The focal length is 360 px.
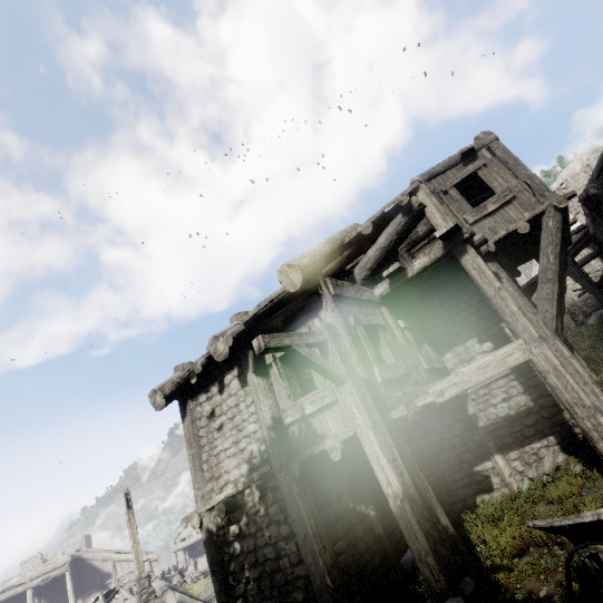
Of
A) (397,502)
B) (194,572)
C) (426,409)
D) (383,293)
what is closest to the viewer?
(397,502)

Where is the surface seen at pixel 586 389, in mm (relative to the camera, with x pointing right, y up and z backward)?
(6517, -1996, -7869)

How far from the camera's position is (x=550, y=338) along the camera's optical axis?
27.6 feet

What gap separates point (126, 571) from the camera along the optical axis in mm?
30927

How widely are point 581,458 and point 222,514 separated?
7618 millimetres

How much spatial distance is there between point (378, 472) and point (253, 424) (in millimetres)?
3685

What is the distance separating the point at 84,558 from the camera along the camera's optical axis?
30.4 metres

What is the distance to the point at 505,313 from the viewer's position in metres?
7.15

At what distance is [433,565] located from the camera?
4197 millimetres

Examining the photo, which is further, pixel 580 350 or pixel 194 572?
pixel 194 572

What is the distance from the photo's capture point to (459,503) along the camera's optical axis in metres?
9.42

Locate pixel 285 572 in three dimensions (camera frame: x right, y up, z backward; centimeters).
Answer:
(-27, -495, -674)

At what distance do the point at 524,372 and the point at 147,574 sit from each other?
705 inches

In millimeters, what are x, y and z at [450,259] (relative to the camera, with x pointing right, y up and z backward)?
(3815, 1092, -8853)

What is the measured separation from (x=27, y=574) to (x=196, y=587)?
1391 cm

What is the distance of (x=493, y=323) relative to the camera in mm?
9279

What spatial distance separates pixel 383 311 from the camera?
8875mm

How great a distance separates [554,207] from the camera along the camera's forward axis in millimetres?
8622

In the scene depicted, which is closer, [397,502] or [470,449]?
[397,502]

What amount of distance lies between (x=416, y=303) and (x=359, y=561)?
21.6 feet

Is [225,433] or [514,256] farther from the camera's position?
[514,256]

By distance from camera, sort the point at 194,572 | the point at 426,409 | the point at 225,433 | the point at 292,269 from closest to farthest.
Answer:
the point at 292,269 → the point at 426,409 → the point at 225,433 → the point at 194,572

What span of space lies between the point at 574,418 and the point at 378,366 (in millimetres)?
3624
